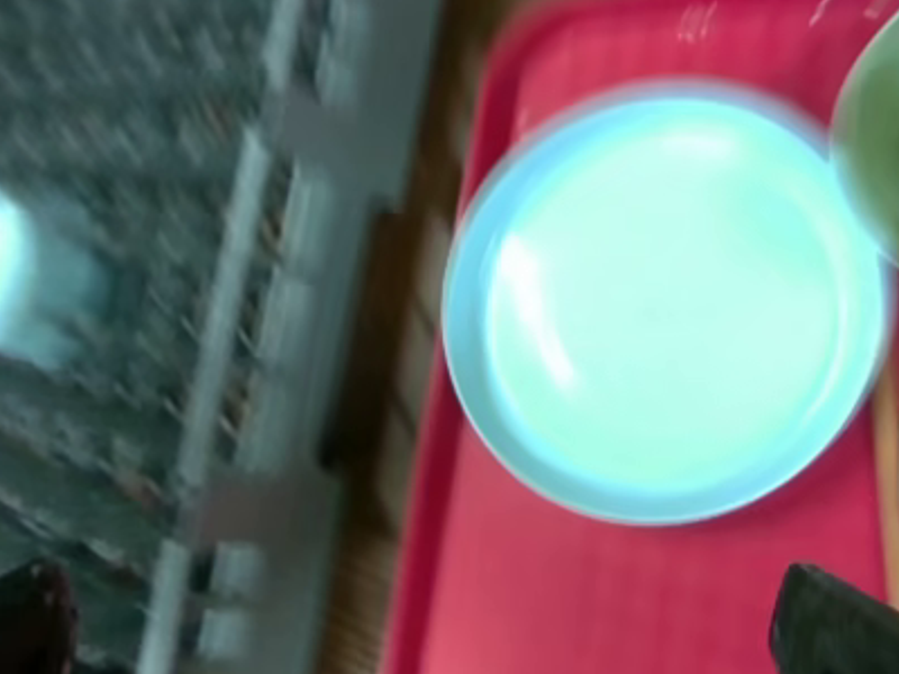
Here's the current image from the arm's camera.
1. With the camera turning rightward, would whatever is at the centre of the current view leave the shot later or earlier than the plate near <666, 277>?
earlier
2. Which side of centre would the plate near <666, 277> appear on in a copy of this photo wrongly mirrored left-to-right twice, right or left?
right
